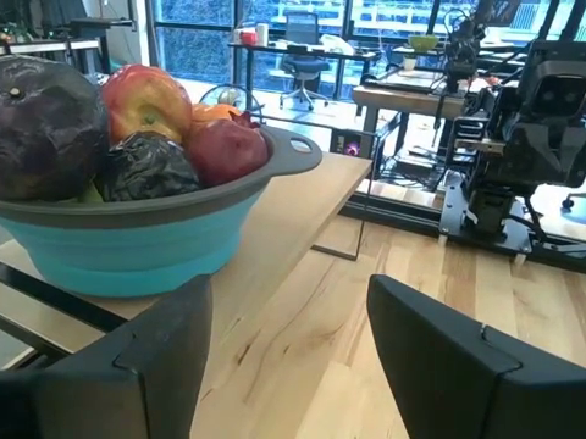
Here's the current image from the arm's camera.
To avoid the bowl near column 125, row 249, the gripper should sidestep right.
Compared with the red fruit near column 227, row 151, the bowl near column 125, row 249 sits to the left in the photo.
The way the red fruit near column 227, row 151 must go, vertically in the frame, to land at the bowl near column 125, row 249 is down.
